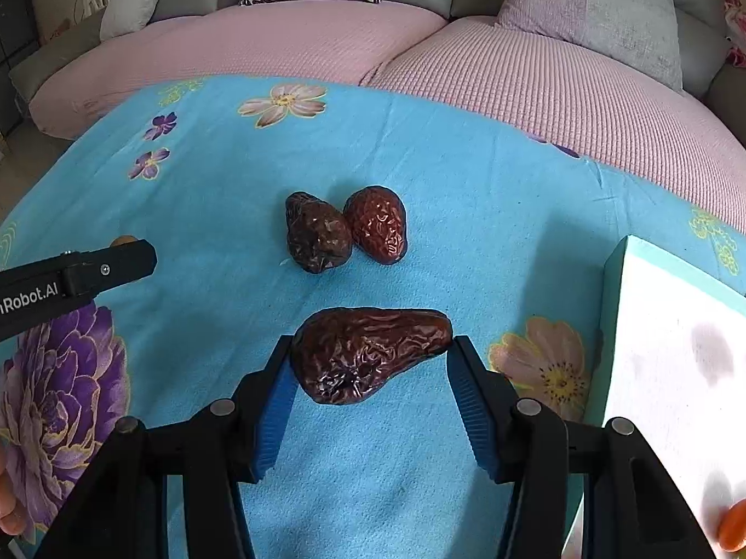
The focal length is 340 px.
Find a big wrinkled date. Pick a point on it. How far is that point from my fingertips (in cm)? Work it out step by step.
Where the fingertips would meet: pixel (374, 349), depth ≈ 12.9 cm
Big wrinkled date: pixel (346, 353), depth ≈ 9.8 cm
Forward = object depth - fingertip depth = 9.8 - 12.9 = -3.1 cm
Right of the fingertips ≈ -0.8 cm
Down from the fingertips ≈ -0.7 cm
Total distance = sqrt(forward^2 + right^2 + down^2) = sqrt((-3.1)^2 + (-0.8)^2 + (-0.7)^2) = 3.3 cm
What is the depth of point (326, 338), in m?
0.10
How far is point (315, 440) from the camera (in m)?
0.13
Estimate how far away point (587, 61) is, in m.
0.39
